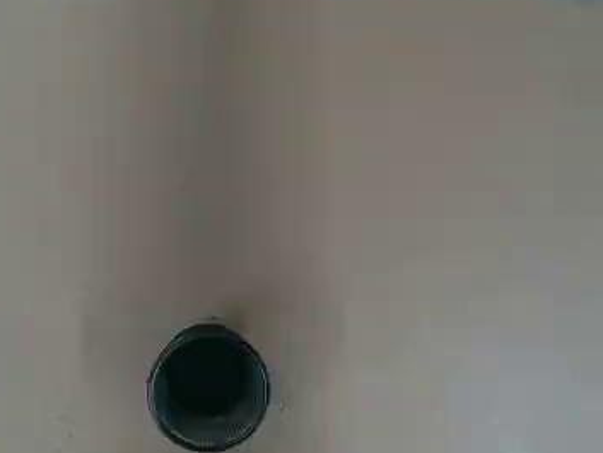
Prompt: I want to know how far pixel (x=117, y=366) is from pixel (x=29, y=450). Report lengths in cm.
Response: About 10.3 cm

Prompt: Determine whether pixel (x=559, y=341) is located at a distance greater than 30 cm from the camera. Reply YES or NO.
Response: YES

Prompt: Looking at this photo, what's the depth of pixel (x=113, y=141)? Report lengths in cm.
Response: About 57.5 cm

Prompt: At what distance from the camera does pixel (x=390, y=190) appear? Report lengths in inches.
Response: About 23.7 in

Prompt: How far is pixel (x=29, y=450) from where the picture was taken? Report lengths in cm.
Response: About 54.5 cm

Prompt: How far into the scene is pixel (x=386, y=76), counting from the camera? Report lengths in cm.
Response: About 61.0 cm

